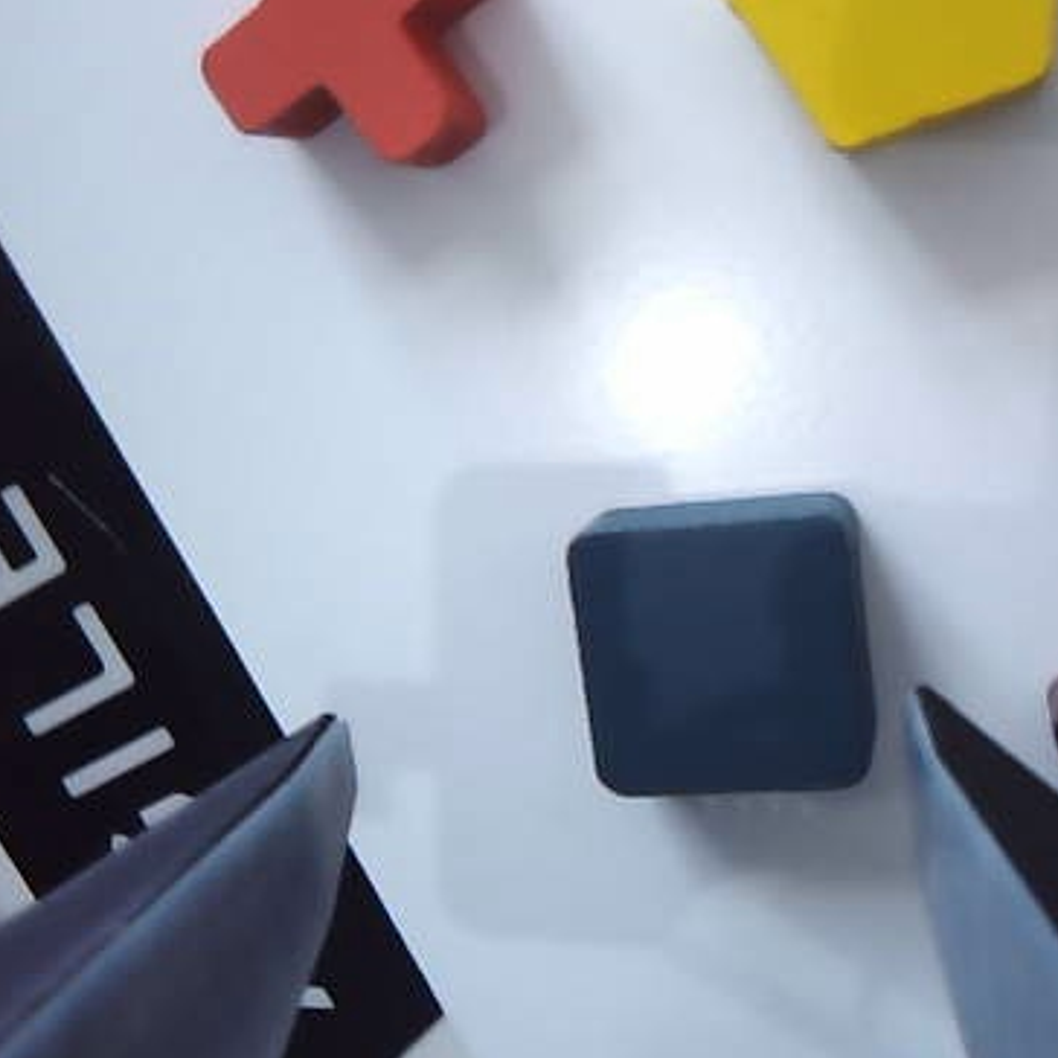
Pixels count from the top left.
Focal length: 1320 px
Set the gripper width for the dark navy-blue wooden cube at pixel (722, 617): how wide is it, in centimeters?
Probably around 3.4 cm.
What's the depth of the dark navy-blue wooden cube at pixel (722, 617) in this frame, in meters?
About 0.154 m from the camera.
